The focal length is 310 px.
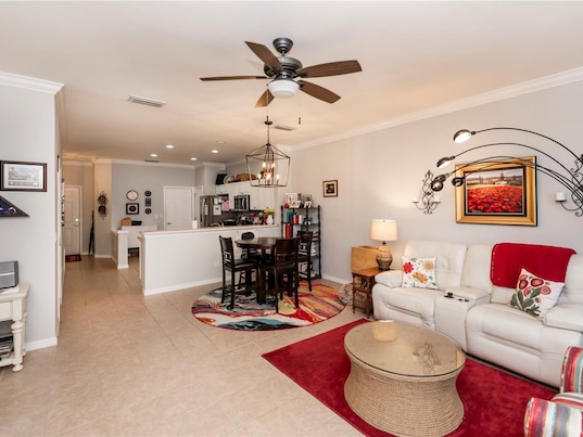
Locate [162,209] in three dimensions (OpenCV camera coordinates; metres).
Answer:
(-3.77, -0.25, 9.08)

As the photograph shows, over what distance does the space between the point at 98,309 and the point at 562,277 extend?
556 centimetres

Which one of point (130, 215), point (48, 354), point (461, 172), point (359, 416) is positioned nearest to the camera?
point (359, 416)

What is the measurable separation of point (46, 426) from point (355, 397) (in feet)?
7.00

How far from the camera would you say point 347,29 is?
2.26m

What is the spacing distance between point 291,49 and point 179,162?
713 cm

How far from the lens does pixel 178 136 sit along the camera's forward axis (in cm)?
561

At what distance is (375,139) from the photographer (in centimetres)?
489

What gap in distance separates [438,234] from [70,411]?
419 cm

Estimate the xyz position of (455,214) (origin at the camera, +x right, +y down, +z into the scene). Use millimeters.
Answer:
(2117, -56, 3877)

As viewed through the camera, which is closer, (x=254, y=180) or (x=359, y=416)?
(x=359, y=416)

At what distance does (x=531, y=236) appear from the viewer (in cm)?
324

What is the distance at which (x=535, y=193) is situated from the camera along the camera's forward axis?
126 inches

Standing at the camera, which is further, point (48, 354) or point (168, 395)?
point (48, 354)

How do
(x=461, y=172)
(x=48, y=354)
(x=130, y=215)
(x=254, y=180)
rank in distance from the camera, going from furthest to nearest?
1. (x=130, y=215)
2. (x=254, y=180)
3. (x=461, y=172)
4. (x=48, y=354)

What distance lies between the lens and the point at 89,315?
422cm

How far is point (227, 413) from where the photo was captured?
221 centimetres

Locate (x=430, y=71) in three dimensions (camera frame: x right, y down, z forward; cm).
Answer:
(136, -144, 294)

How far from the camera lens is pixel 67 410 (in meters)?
2.28

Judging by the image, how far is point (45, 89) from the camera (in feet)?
10.6

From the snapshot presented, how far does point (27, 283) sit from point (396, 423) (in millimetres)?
3606

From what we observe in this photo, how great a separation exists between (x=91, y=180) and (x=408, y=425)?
988cm

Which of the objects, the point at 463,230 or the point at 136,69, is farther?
the point at 463,230
